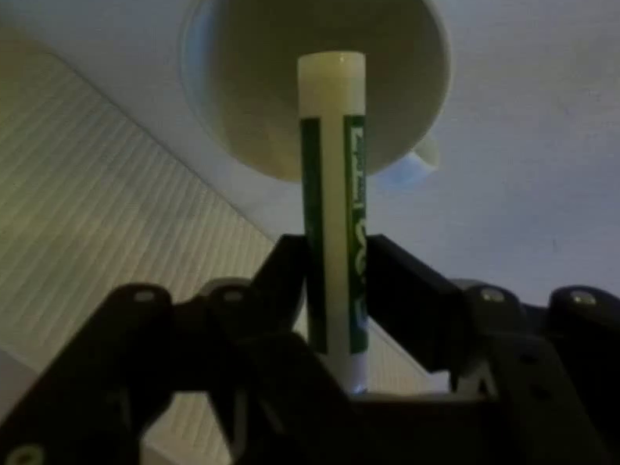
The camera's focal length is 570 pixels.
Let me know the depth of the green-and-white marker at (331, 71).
5.6 inches.

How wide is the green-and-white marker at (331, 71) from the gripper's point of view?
0.6 inches.

